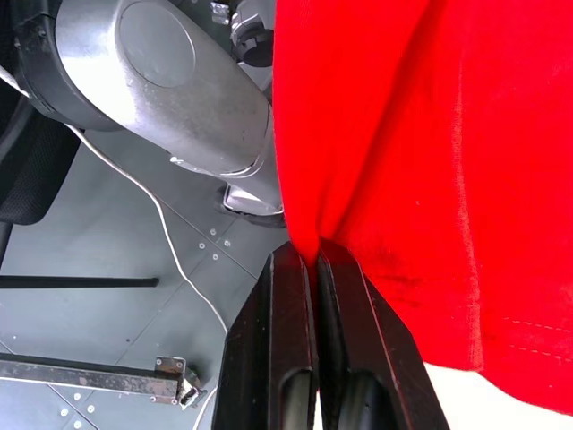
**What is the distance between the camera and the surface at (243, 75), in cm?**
29.1 centimeters or so.

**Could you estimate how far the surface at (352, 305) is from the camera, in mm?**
Its depth is about 67 millimeters.

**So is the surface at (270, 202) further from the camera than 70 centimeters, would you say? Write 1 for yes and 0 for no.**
0

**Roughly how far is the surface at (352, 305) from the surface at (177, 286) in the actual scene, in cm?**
It comes to 86.9 centimeters.

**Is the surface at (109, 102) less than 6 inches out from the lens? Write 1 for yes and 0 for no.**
0

